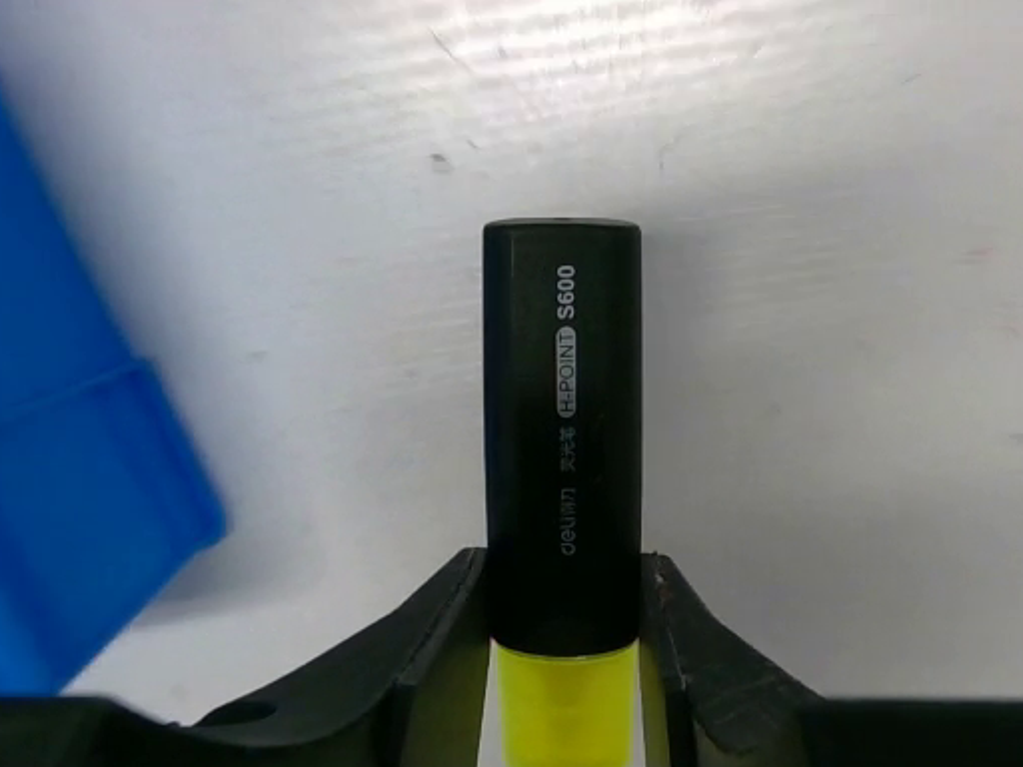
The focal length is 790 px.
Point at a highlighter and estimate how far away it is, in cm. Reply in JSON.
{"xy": [562, 278], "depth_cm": 11.5}
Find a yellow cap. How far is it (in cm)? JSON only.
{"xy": [566, 704], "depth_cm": 14.1}
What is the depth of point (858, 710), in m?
0.040
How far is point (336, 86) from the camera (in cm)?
17.9
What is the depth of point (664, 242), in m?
0.190
